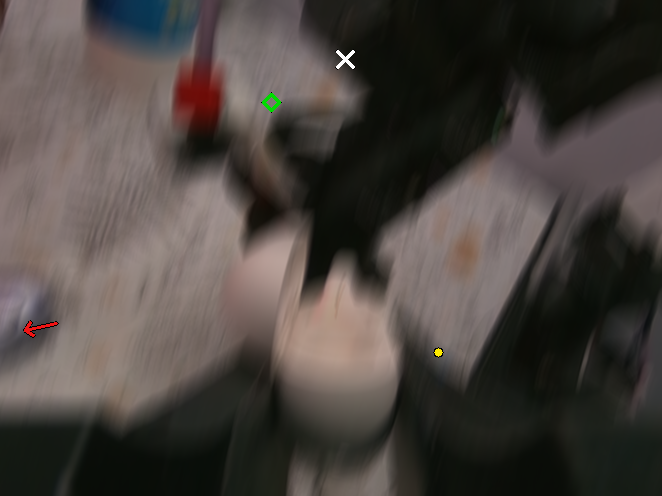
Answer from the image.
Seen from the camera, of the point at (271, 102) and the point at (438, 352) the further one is the point at (271, 102).
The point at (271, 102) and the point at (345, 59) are 18.1 inches apart.
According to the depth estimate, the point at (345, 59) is 8.2 inches from the camera.
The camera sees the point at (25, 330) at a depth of 12.9 inches.
